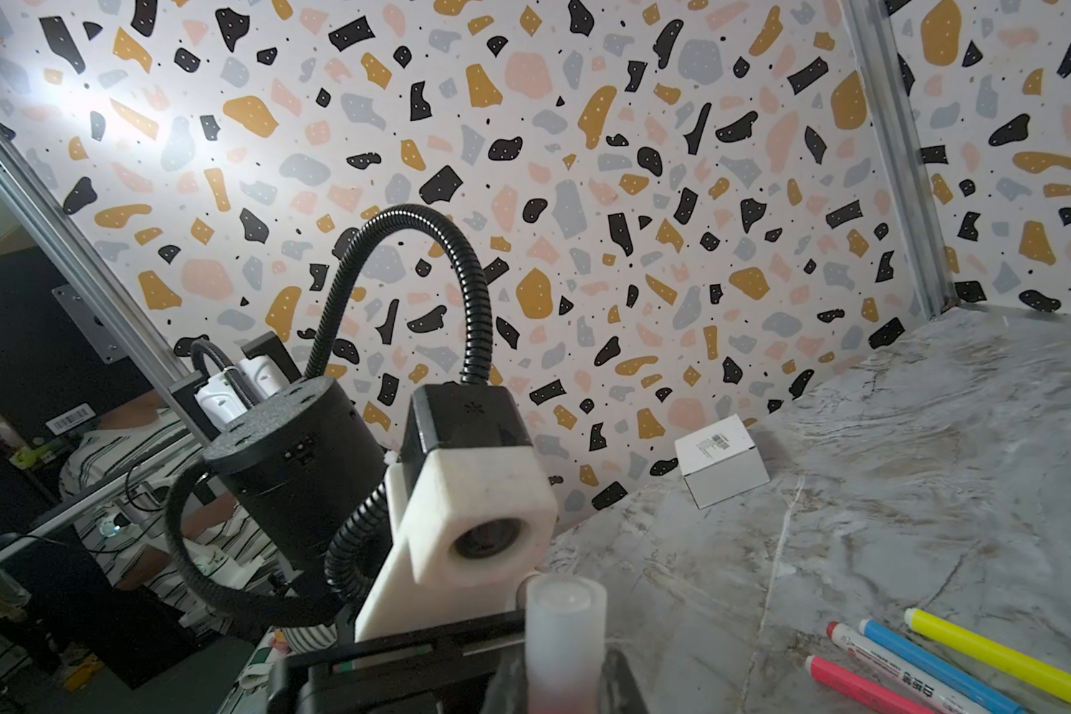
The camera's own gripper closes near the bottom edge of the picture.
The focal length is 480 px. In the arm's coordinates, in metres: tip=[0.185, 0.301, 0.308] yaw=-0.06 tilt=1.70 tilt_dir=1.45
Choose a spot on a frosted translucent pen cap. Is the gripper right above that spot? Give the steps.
Frosted translucent pen cap: at (564, 644)
Where the gripper would land: (567, 677)
Gap right in the image ~ 0.007 m
Gap up in the image ~ -0.010 m (measured in the arm's xy plane; from this camera angle, the point appears above the landing spot)
Image right, in the arm's axes = (cos(yaw), sin(yaw)) = (cos(-0.06), sin(-0.06)) = (0.998, -0.060)
Image up, in the arm's axes = (-sin(yaw), cos(yaw)) = (0.060, 0.998)
Move = gap right * image right + gap up * image up = 0.007 * (0.998, -0.060) + (-0.010) * (0.060, 0.998) = (0.006, -0.010) m
Goal = tip + move = (0.185, 0.301) + (0.006, -0.010) = (0.191, 0.291) m
Distance to move = sqrt(0.006**2 + (-0.010)**2) = 0.012 m
Lined up (within 0.02 m)? 0.012 < 0.02, so yes
